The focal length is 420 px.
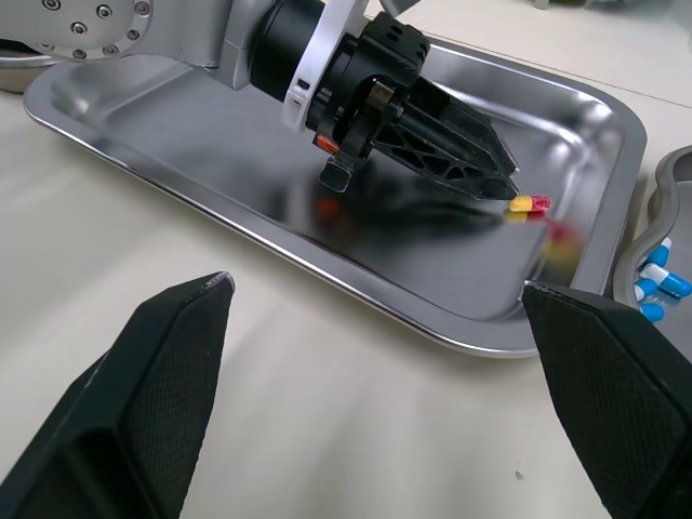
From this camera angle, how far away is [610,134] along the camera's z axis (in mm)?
235

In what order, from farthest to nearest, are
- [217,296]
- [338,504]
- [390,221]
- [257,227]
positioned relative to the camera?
[390,221], [257,227], [338,504], [217,296]

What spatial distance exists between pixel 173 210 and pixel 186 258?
1.33 inches

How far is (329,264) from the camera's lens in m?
0.162

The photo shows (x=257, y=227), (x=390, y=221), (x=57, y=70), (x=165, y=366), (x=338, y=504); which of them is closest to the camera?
(x=165, y=366)

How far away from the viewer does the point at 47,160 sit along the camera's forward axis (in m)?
0.229

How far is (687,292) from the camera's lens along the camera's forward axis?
178mm

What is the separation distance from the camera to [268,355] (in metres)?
0.162

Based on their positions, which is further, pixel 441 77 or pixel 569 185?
pixel 441 77

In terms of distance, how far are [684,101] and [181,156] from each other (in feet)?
1.130

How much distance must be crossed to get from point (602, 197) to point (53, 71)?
30.4 cm

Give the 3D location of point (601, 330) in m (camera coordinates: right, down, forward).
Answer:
(0.044, 0.011, 0.071)

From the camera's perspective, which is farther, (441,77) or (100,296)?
(441,77)

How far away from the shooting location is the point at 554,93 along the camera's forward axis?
0.255 meters

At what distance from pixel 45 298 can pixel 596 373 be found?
0.646 ft

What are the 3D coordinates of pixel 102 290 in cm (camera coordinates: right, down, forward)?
(-10.3, 1.1, 17.7)

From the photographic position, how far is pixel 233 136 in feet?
0.813

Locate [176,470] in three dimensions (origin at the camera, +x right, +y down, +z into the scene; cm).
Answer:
(-2.8, 3.4, 6.8)

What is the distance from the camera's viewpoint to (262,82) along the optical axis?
0.194m

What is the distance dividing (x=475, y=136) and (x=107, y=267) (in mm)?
178

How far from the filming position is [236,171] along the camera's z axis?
0.228 meters

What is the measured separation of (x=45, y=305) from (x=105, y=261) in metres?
0.029

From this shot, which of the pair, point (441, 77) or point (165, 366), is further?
point (441, 77)
